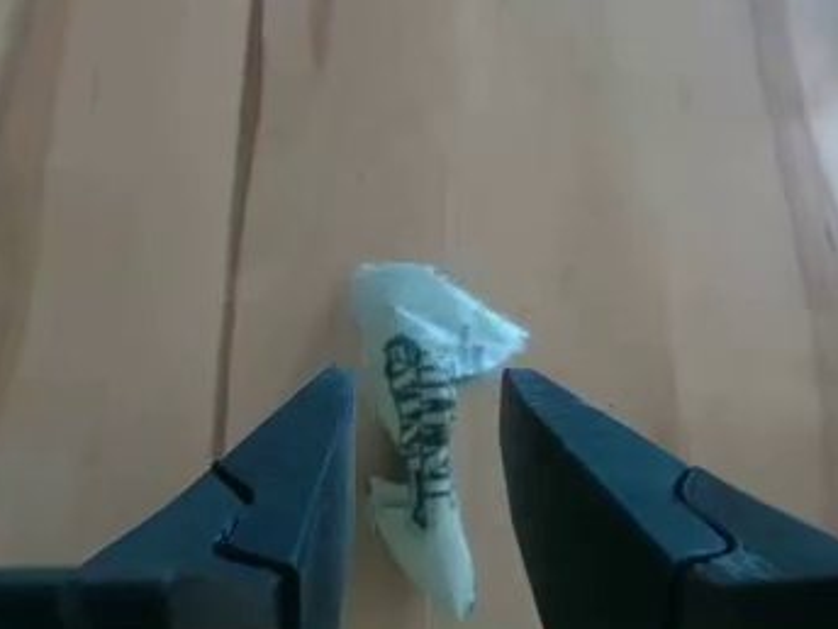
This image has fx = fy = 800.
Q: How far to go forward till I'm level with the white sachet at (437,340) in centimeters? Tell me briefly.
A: Approx. 2.3 cm.
